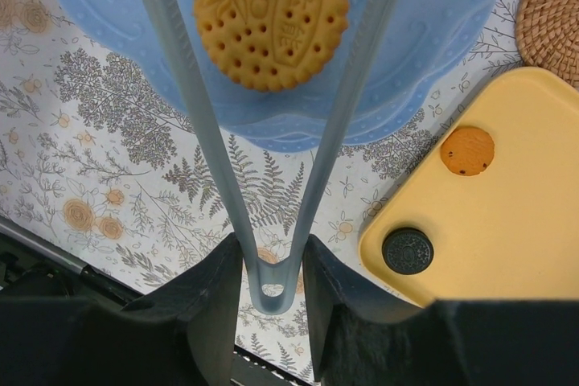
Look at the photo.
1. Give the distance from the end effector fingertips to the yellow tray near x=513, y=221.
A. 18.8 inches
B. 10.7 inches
B. 10.7 inches
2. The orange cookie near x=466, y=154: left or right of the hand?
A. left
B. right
B. right
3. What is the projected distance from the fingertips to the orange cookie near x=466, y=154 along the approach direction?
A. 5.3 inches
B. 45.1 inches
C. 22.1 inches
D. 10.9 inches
A. 5.3 inches
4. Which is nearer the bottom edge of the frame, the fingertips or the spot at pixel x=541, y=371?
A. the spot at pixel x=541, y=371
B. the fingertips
A. the spot at pixel x=541, y=371
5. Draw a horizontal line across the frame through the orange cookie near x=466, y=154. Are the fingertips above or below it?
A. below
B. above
A. below
